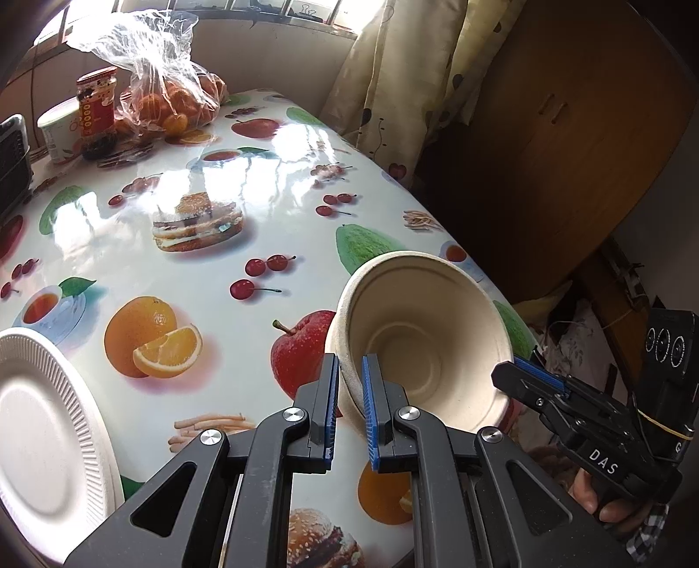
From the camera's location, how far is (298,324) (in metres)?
0.203

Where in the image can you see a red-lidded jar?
(96,109)

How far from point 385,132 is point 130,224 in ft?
1.693

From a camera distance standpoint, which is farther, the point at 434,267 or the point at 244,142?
the point at 244,142

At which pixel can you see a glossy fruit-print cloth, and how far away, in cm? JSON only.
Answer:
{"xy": [209, 184], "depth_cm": 25.6}

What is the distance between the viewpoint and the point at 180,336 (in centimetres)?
16.2

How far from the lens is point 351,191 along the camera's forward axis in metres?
0.328

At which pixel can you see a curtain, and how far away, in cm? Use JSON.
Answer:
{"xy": [393, 88], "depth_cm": 43.7}

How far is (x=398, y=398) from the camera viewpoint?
9.2cm

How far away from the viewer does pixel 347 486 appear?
0.146m

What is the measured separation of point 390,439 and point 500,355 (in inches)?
5.05

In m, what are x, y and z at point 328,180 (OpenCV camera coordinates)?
(-0.025, -0.147, 0.328)

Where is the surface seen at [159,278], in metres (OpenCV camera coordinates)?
(-0.152, -0.012, 0.178)

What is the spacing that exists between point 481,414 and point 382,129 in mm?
563

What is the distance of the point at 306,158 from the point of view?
0.344 metres

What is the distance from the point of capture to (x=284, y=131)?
375 mm

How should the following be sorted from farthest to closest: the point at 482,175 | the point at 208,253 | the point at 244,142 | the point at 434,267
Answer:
1. the point at 482,175
2. the point at 244,142
3. the point at 208,253
4. the point at 434,267

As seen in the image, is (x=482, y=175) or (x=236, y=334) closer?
(x=236, y=334)

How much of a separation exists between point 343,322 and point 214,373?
99mm

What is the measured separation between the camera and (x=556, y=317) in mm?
858

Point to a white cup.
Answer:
(57, 127)
